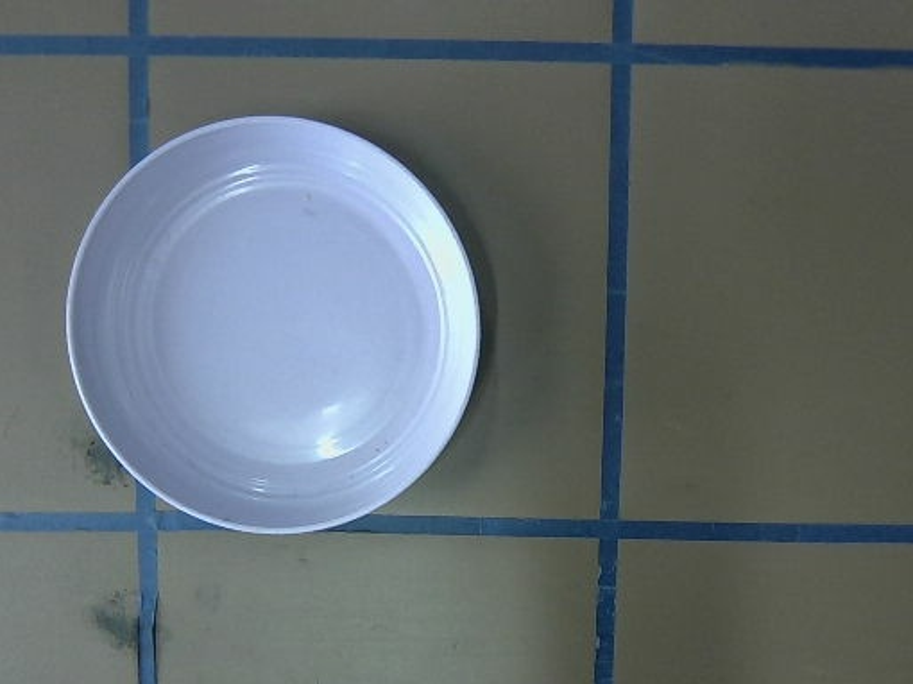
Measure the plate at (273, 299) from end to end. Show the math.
Real size: about 19.8 cm
Edge pixels: (273, 117), (273, 530)
Size in the image = 530 - 117 = 413 px
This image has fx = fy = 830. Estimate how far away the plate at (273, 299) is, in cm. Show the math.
Distance from the camera = focal length * real size / size in the image = 830 * 19.8 / 413 = 39.8 cm
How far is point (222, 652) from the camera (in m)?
0.437
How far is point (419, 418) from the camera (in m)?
0.418
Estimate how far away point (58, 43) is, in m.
0.412
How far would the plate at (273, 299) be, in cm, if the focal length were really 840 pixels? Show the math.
Distance from the camera = focal length * real size / size in the image = 840 * 19.8 / 413 = 40.3 cm
